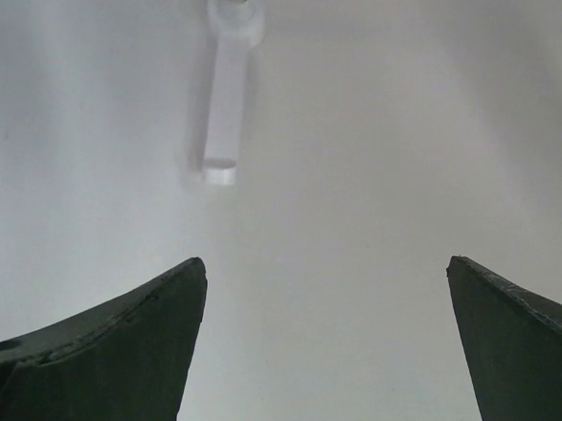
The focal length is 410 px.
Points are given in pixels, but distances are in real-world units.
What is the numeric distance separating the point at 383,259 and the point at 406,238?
0.03 m

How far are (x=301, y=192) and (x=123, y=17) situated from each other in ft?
0.84

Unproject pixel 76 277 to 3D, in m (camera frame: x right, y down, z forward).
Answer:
(-0.165, 0.055, 0.355)

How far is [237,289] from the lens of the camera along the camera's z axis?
35.6cm

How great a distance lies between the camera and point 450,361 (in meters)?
0.34

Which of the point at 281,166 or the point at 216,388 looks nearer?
the point at 216,388

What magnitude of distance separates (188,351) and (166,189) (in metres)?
0.27

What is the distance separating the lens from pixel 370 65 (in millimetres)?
438

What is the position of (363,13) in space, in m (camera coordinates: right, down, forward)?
(0.094, -0.222, 0.460)

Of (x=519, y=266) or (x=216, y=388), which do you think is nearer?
(x=216, y=388)

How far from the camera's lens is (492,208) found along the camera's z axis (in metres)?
0.39

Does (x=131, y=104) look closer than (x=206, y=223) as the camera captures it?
No

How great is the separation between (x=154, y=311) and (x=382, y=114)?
36.1 centimetres

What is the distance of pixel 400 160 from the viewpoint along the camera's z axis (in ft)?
1.32

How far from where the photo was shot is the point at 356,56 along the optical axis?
44.0 centimetres

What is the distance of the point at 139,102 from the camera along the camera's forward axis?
40.9 centimetres

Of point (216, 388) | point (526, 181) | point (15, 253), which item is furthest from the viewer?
point (526, 181)

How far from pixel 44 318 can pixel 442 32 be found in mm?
485

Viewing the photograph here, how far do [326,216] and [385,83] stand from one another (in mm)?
165

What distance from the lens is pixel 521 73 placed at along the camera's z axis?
446 mm

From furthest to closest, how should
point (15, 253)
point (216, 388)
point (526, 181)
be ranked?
point (526, 181)
point (15, 253)
point (216, 388)

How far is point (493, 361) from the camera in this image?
0.10 meters

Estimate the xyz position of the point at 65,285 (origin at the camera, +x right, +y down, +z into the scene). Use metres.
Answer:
(-0.172, 0.061, 0.353)
